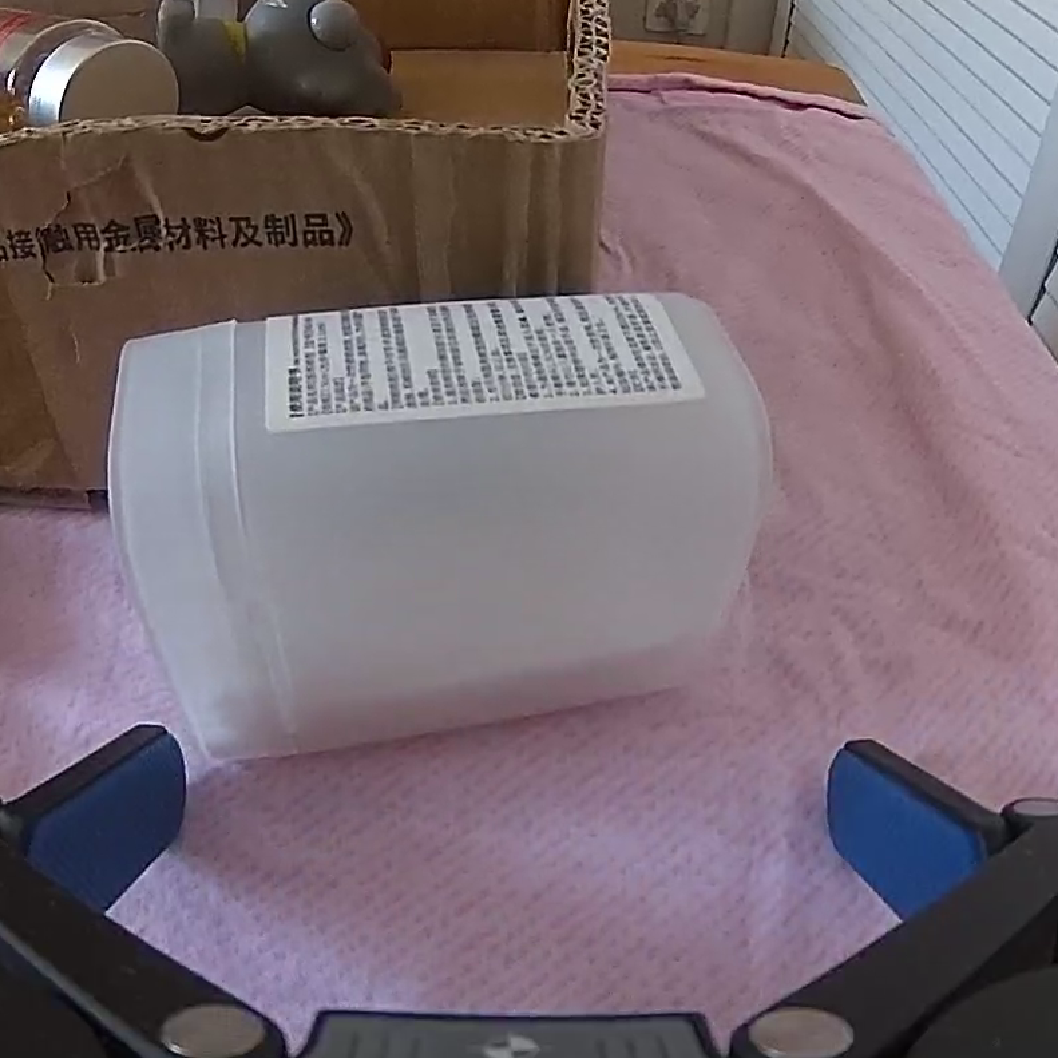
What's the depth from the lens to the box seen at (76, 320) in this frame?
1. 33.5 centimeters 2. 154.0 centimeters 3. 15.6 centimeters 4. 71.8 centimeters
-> 3.
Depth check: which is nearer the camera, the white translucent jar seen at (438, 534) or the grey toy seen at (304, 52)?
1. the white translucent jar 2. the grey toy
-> 1.
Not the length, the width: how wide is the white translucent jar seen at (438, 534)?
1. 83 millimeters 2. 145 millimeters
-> 1.
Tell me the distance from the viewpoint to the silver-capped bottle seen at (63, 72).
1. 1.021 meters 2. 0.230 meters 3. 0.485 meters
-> 2.
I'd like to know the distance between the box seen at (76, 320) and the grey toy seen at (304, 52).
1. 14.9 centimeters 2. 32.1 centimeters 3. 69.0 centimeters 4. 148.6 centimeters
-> 1.
